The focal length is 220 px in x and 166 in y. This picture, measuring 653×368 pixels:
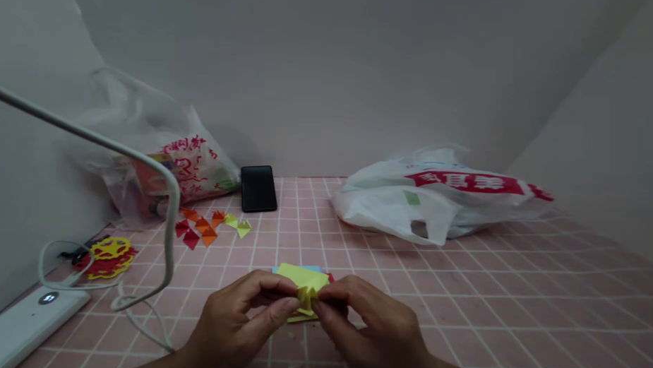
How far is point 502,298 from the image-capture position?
33.5cm

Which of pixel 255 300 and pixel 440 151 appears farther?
pixel 440 151

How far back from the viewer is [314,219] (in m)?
0.452

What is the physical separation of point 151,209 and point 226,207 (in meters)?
0.150

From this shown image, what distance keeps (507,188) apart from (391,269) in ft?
0.763

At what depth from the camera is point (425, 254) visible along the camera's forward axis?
392 mm

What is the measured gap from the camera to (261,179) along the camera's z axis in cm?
51.2

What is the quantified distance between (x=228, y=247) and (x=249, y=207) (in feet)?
0.432

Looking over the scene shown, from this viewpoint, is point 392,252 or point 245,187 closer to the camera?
point 392,252

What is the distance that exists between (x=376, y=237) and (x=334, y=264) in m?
0.116

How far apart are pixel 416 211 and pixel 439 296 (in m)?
0.158

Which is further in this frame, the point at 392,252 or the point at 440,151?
the point at 440,151

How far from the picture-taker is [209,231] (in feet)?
1.181

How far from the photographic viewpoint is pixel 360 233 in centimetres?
42.8

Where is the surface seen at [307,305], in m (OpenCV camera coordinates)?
(-0.016, 0.146, 0.185)

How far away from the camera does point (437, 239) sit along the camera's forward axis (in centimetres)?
35.4

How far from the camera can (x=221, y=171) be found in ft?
1.472

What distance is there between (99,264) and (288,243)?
0.312 m

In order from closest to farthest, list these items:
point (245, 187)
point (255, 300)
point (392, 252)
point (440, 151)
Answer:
point (255, 300), point (392, 252), point (245, 187), point (440, 151)

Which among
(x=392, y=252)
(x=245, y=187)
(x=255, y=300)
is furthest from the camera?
(x=245, y=187)

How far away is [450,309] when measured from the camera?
0.303 m

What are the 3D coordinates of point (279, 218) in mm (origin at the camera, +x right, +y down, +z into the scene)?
(-97, 95, 440)

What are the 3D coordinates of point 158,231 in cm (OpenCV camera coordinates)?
(-32.7, 12.1, 36.2)
